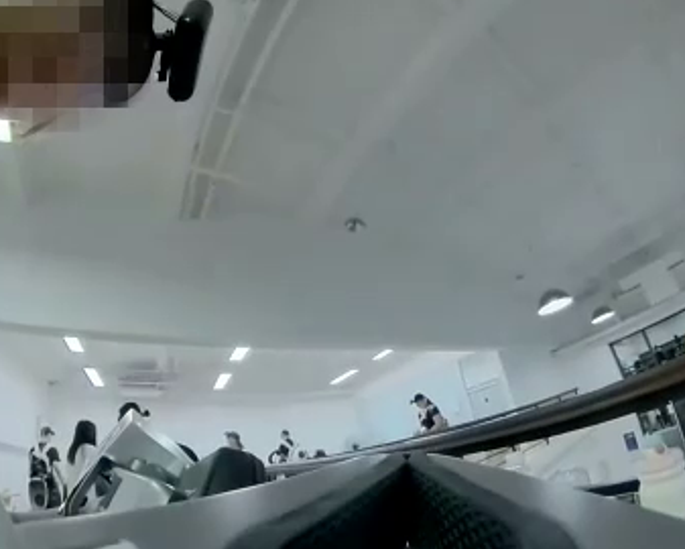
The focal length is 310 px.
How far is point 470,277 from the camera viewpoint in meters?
4.976

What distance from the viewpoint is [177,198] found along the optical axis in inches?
119.92

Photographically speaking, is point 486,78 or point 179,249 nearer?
point 486,78

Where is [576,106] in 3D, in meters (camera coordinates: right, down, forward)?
(2.380, -1.888, 2.503)

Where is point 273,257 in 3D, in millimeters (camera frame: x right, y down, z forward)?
(-785, -198, 3553)

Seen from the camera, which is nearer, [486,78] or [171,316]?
[486,78]

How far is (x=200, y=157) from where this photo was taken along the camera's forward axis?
2676 millimetres

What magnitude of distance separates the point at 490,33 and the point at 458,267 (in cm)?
353.1

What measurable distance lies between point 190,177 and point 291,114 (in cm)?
111.4

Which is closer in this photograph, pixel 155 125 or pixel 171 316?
pixel 155 125

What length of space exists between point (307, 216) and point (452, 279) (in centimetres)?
252.9

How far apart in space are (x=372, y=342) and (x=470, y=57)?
3.226 m

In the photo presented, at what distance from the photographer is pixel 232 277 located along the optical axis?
326.8 centimetres

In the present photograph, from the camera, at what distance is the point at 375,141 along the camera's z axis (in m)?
2.934

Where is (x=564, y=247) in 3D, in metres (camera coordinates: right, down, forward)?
(3.850, -0.564, 4.533)

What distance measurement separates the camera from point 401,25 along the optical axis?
2.033 meters

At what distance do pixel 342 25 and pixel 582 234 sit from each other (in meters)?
4.817

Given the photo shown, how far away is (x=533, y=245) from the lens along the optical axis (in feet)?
14.735

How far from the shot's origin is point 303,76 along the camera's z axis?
2.352 metres

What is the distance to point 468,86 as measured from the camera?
2.463 m

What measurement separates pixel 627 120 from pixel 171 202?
16.897ft
